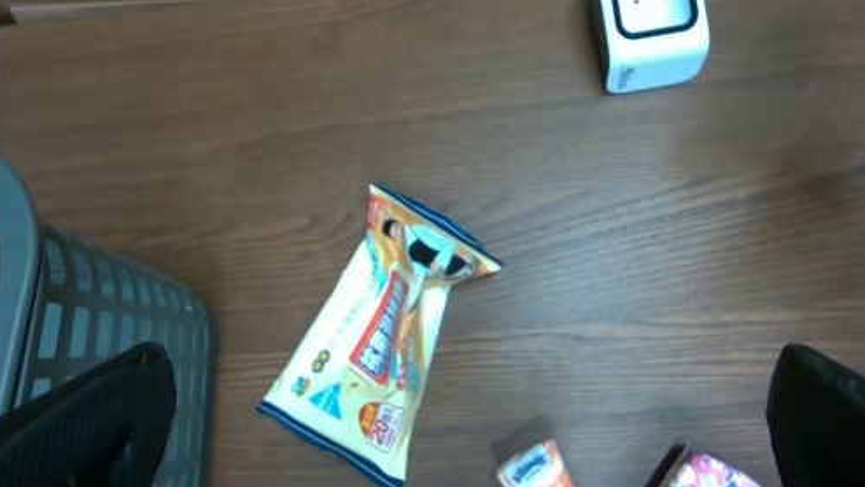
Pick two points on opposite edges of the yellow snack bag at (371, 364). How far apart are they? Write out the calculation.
Actual size ≈ 21.0 cm
Opposite edges: (328, 449), (446, 217)
Size in pixels = √((446 − 328)² + (449 − 217)²) = 260 px
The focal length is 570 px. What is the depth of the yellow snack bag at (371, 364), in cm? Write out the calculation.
Distance = focal length × actual size / size in pixels = 570 × 21.0 / 260 = 46.0 cm
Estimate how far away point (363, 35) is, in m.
0.599
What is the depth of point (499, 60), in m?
0.576
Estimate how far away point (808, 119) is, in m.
0.530
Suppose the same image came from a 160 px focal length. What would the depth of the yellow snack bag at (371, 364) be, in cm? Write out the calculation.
Distance = focal length × actual size / size in pixels = 160 × 21.0 / 260 = 12.9 cm
